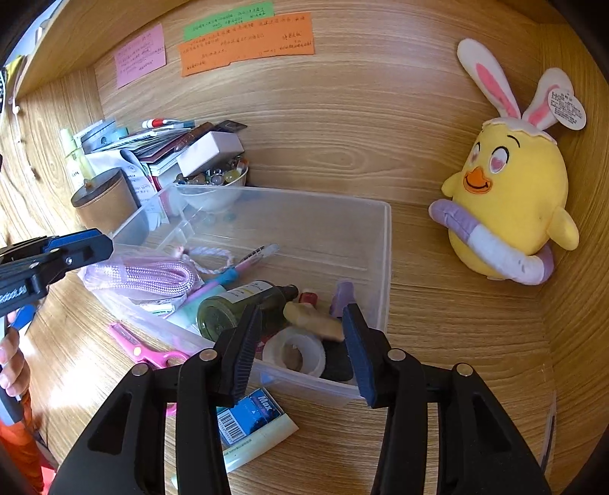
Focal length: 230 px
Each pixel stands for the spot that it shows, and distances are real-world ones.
[INFO] est. distance the spot at pixel [431, 206] to the spot at pixel [398, 233]: 2.3 in
[INFO] larger camera distance the spot at pixel [149, 197] or the spot at pixel [492, 300]: The spot at pixel [149, 197]
[INFO] measured depth of the spot at pixel [431, 206]: 9.3 in
[INFO] measured depth of the spot at pixel [369, 439]: 4.8 in
